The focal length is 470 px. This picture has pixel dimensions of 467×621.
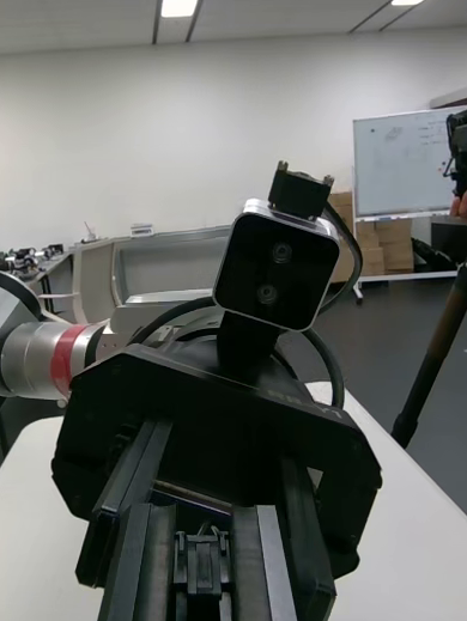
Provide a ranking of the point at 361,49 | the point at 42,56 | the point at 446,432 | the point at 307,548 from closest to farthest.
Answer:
the point at 307,548
the point at 446,432
the point at 42,56
the point at 361,49

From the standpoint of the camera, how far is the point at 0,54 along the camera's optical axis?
14.780 ft

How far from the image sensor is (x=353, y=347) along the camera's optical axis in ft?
11.796

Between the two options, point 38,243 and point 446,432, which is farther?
point 38,243

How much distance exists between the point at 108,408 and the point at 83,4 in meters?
4.520

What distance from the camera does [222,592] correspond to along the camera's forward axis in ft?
0.271

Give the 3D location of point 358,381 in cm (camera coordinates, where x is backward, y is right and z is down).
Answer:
(-300.0, 77.7, 43.8)

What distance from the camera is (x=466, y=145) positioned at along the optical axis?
37.08 inches

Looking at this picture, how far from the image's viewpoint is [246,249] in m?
0.175

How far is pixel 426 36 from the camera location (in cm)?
506.4

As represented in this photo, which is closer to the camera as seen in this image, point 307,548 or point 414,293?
point 307,548

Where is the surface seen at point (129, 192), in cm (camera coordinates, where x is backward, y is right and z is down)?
(-487.0, -109.3, -125.3)

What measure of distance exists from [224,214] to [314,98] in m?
1.580

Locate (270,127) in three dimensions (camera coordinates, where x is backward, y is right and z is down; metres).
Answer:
(-4.981, 0.389, -1.965)

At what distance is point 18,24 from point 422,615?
488.7 cm

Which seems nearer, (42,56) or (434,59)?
(42,56)

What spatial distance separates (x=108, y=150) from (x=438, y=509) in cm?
480.5

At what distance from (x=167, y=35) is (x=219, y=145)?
3.871 ft

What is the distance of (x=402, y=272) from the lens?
502.0 centimetres

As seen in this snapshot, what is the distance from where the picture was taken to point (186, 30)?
4.443 metres

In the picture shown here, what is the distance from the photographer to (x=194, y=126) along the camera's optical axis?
15.959ft

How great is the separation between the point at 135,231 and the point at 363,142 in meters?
2.434

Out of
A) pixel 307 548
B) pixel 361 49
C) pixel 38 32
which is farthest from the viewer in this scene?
pixel 361 49
